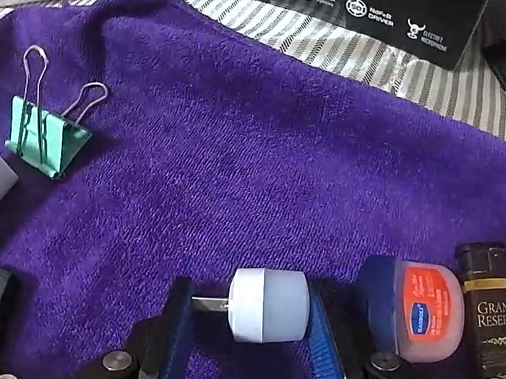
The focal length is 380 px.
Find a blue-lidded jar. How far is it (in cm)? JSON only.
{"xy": [426, 310], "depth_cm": 10.3}
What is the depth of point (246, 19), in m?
0.21
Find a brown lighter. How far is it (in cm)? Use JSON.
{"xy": [491, 317], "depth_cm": 11.0}
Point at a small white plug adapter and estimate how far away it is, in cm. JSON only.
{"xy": [270, 313], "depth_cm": 10.4}
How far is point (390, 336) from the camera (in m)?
0.10
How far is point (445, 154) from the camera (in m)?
0.12
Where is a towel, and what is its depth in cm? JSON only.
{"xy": [244, 156], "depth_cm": 15.3}
